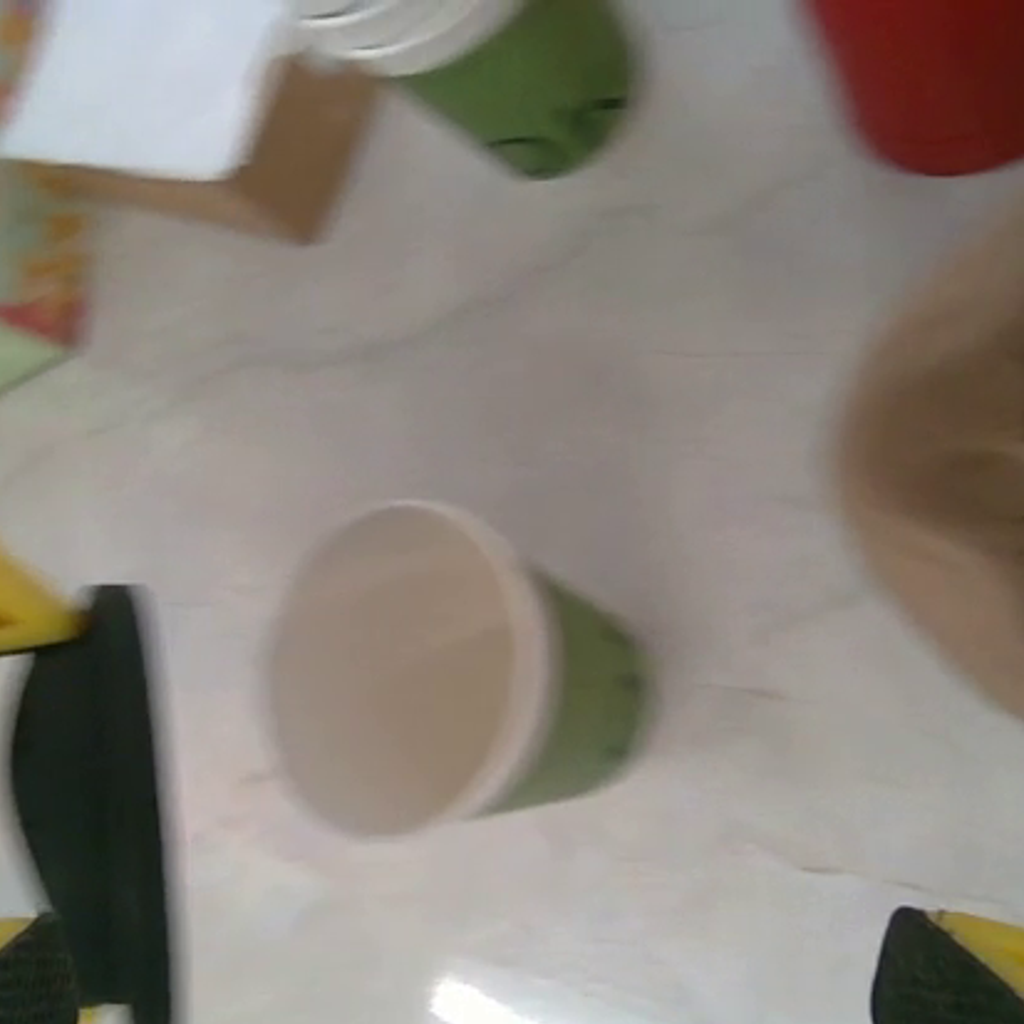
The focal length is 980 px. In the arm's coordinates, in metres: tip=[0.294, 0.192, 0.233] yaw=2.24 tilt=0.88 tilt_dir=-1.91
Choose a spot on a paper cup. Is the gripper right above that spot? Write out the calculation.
Paper cup: at (422, 673)
Going straight down, the gripper lands at: (900, 882)
Gap right in the picture ≈ -0.118 m
Gap up in the picture ≈ 0.063 m
Picture right, in the arm's axes = (cos(yaw), sin(yaw)) = (cos(2.24), sin(2.24)) = (-0.620, 0.784)
Picture up, in the arm's axes = (-sin(yaw), cos(yaw)) = (-0.784, -0.620)
Move = gap right · picture right + gap up · picture up = -0.118 · (-0.620, 0.784) + 0.063 · (-0.784, -0.620) = (0.024, -0.132) m
New position = tip + move = (0.294, 0.192) + (0.024, -0.132) = (0.318, 0.060) m
Length of the move = √(0.024² + (-0.132)²) = 0.134 m
Lined up (within 0.02 m)? 0.134 ≥ 0.02, so no
